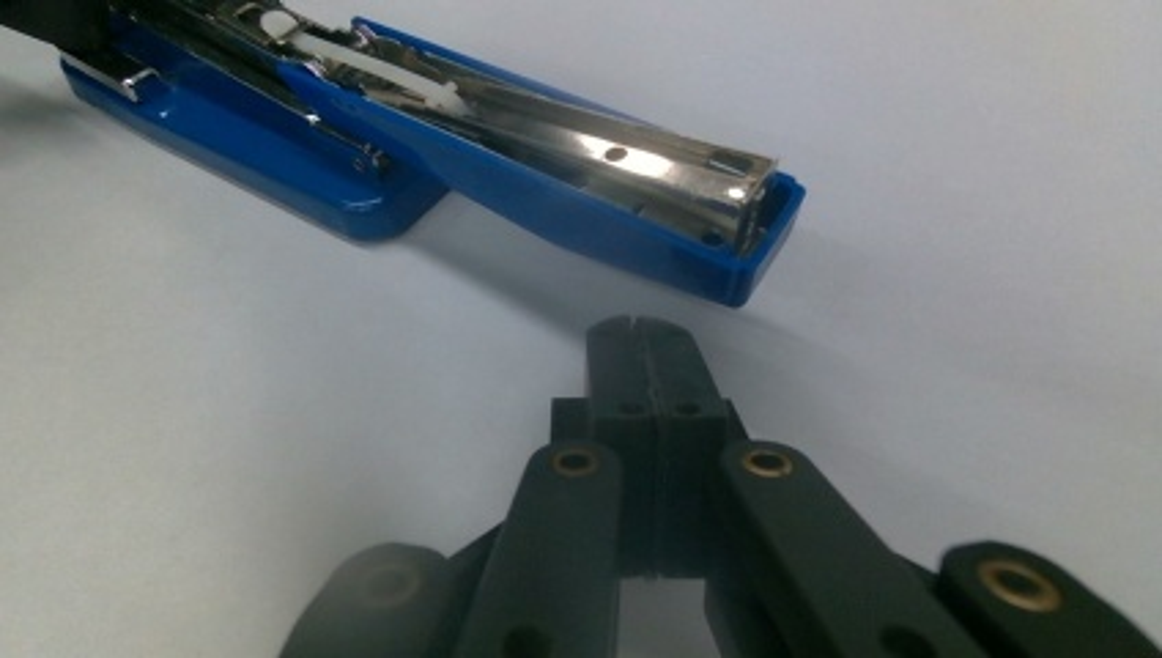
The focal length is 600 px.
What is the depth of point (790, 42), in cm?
18.7
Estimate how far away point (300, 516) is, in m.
0.11
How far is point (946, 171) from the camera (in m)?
0.15
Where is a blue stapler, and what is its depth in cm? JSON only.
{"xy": [352, 119], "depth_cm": 13.1}
